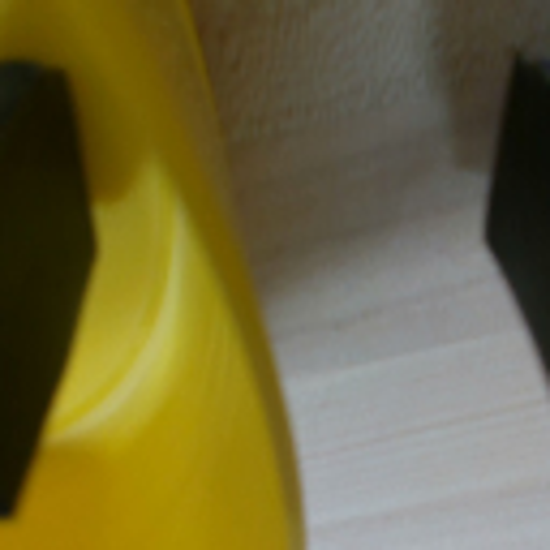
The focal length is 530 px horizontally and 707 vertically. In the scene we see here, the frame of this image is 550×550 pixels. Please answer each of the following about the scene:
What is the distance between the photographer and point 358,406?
0.337 ft

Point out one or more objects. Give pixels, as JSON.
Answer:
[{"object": "bowl", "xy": [152, 345]}]

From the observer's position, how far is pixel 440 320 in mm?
93
